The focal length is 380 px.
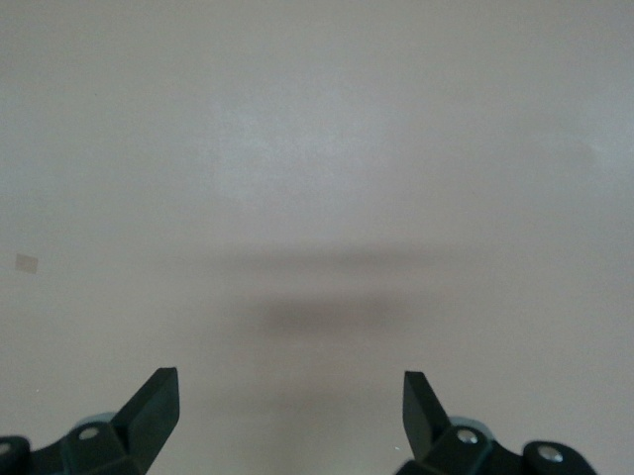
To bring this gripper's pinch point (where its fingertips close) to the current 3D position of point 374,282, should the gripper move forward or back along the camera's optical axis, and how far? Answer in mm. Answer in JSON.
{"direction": "forward", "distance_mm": 402}

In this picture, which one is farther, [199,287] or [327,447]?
[327,447]

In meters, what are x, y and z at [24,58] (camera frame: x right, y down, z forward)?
(-0.397, -0.242, 0.511)

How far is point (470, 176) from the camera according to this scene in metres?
0.553

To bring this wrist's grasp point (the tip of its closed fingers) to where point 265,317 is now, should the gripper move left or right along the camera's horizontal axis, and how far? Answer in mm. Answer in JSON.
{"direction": "left", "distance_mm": 68}

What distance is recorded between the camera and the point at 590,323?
23.09 inches

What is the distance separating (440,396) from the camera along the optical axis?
1.941 feet

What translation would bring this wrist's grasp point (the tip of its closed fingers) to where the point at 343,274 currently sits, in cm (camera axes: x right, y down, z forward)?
(4.5, -0.8, 39.8)

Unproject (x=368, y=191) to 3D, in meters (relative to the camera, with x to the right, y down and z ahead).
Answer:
(0.069, -0.068, 0.549)

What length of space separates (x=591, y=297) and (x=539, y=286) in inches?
3.40

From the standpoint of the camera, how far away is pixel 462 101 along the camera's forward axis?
0.539 meters

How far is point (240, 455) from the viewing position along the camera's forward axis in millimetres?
591

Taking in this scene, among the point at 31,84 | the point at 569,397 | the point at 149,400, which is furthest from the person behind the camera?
the point at 569,397

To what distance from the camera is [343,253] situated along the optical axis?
558 mm

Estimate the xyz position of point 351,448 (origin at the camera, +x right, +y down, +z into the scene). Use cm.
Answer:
(5.0, 32.9, 59.7)

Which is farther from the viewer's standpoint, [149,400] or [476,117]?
[476,117]

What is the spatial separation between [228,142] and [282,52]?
14.3 cm

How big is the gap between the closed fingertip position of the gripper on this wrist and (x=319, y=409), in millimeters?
469

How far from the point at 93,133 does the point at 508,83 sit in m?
0.585

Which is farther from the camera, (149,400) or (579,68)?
(579,68)

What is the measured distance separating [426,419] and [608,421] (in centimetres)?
69.4

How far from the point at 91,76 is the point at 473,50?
0.527m

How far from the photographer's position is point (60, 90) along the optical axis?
1.697 ft

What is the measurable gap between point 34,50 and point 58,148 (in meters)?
0.130

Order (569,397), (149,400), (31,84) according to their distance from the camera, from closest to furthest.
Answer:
(149,400), (31,84), (569,397)

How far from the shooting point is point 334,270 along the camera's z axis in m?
0.561

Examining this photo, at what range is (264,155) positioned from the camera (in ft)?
1.764
